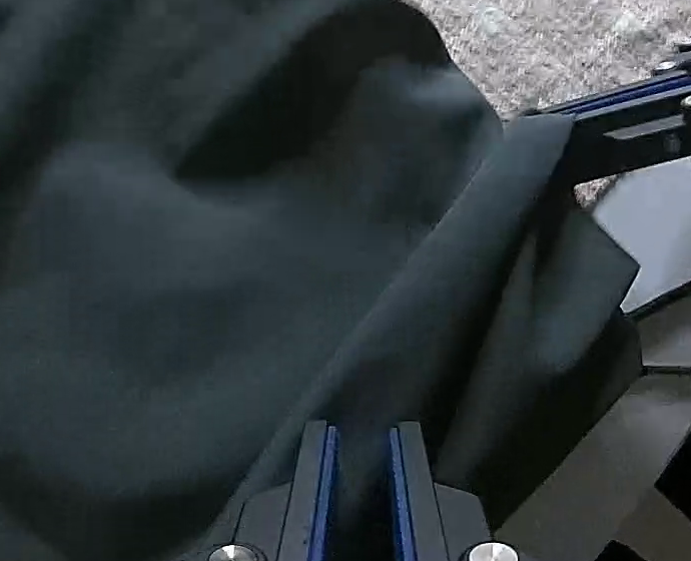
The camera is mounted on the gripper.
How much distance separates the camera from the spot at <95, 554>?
14.0 cm

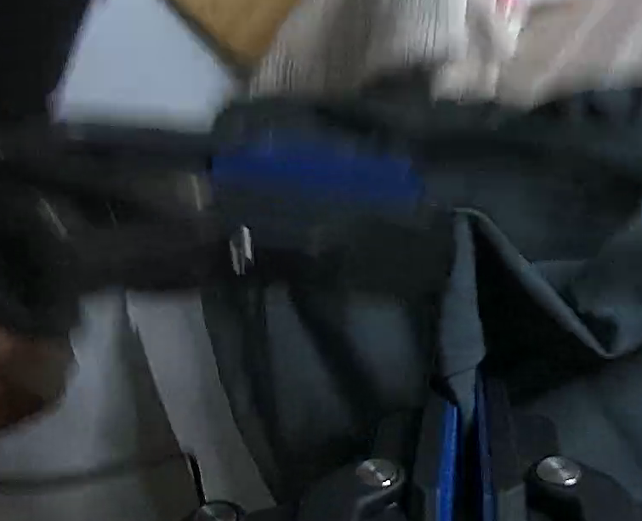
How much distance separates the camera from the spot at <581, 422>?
11.4 cm

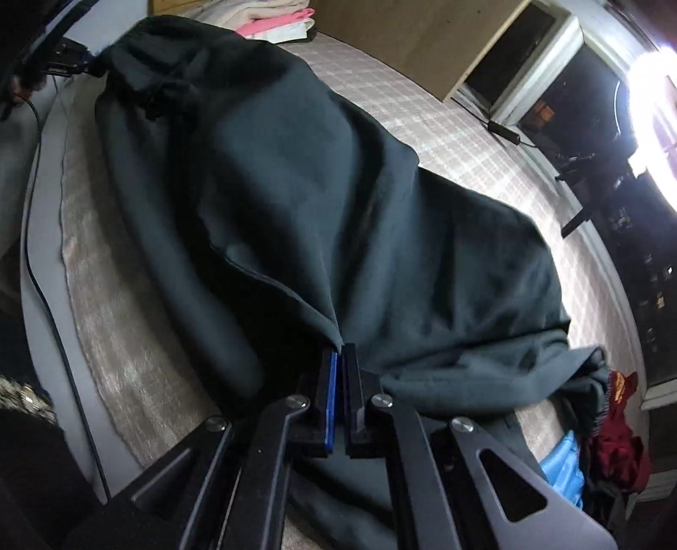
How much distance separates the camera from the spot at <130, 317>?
14.2 cm

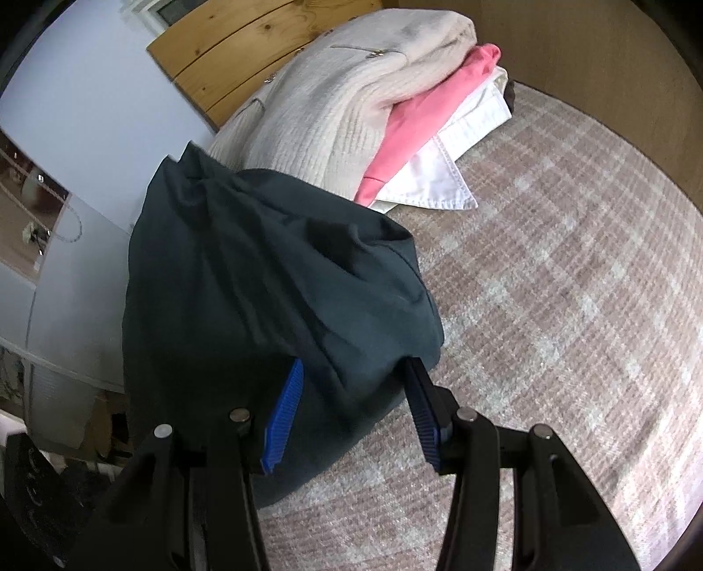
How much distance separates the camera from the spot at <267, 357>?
11.5 cm

